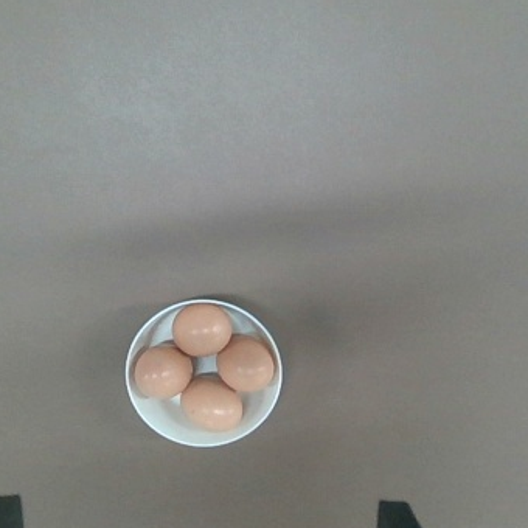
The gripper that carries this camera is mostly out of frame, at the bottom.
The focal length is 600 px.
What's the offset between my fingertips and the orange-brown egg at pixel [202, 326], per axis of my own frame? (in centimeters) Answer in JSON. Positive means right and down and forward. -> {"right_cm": -1.9, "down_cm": -0.2, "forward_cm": 29.2}
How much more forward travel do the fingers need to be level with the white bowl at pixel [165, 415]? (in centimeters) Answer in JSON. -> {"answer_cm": 30.8}
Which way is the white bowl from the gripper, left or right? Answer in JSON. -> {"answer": "left"}
